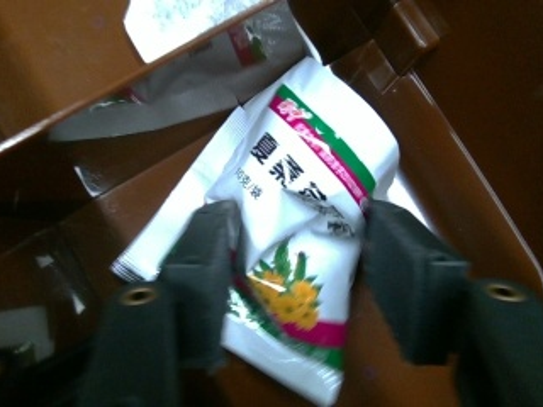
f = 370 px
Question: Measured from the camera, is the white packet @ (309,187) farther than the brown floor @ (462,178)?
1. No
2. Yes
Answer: 1. No

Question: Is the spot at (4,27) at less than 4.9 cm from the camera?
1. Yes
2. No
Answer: 2. No

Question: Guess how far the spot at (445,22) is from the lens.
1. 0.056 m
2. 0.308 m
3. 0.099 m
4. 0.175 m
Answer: 3. 0.099 m

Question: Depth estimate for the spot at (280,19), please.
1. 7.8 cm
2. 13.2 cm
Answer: 1. 7.8 cm

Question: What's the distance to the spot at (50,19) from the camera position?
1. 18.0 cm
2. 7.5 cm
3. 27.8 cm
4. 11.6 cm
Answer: 4. 11.6 cm

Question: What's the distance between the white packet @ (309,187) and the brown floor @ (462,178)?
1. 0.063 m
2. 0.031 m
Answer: 1. 0.063 m

